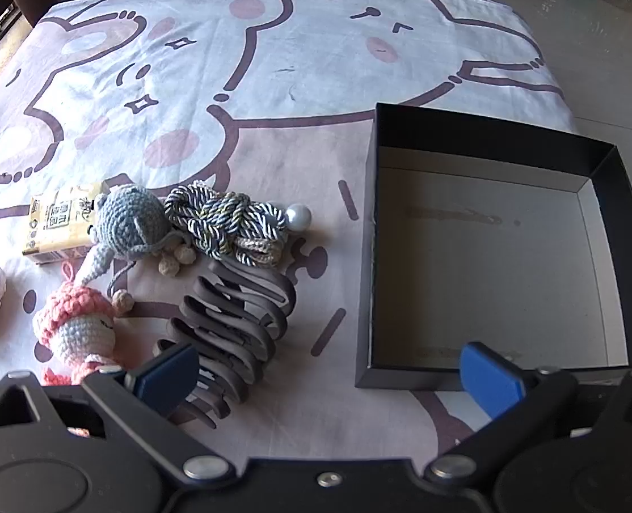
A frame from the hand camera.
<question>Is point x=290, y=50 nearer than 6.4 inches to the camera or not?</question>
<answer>Nope.</answer>
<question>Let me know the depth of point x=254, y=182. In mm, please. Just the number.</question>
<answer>321</answer>
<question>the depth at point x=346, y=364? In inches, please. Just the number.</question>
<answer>10.3</answer>
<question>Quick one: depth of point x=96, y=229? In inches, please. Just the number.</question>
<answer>10.2</answer>
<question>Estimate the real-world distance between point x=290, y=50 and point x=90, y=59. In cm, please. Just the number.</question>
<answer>24.3</answer>
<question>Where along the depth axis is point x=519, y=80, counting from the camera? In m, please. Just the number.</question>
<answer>0.384</answer>
